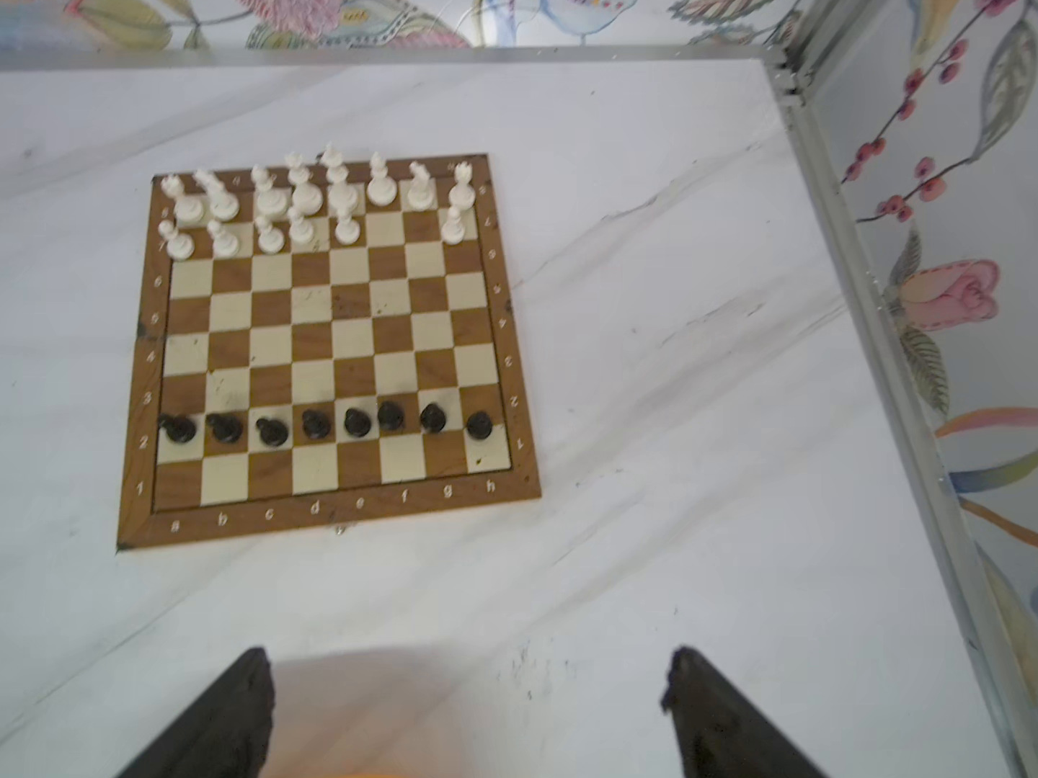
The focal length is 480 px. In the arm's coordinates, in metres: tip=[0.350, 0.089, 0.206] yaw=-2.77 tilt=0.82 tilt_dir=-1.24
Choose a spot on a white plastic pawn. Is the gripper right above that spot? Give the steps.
White plastic pawn: at (380, 189)
Spot straight below the gripper: (448, 619)
Error right in the picture ≈ -0.048 m
Error up in the picture ≈ 0.259 m
Picture right, in the arm's axes = (cos(yaw), sin(yaw)) = (cos(-2.77), sin(-2.77)) = (-0.932, -0.363)
Picture up, in the arm's axes = (-sin(yaw), cos(yaw)) = (0.363, -0.932)
Move = error right * picture right + error up * picture up = -0.048 * (-0.932, -0.363) + 0.259 * (0.363, -0.932) = (0.139, -0.224) m
Target = tip + move = (0.350, 0.089) + (0.139, -0.224) = (0.489, -0.135) m
Distance to move = sqrt(0.139^2 + (-0.224)^2) = 0.264 m
Lined up (within 0.02 m)? 0.264 >= 0.02, so no
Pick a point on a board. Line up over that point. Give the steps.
Board: at (328, 327)
Spot straight below the gripper: (448, 619)
Error right in the picture ≈ -0.078 m
Error up in the picture ≈ 0.163 m
Picture right, in the arm's axes = (cos(yaw), sin(yaw)) = (cos(-2.77), sin(-2.77)) = (-0.932, -0.363)
Picture up, in the arm's axes = (-sin(yaw), cos(yaw)) = (0.363, -0.932)
Move = error right * picture right + error up * picture up = -0.078 * (-0.932, -0.363) + 0.163 * (0.363, -0.932) = (0.132, -0.124) m
Target = tip + move = (0.350, 0.089) + (0.132, -0.124) = (0.482, -0.035) m
Distance to move = sqrt(0.132^2 + (-0.124)^2) = 0.181 m
Lined up before moving (within 0.02 m)? 0.181 >= 0.02, so no
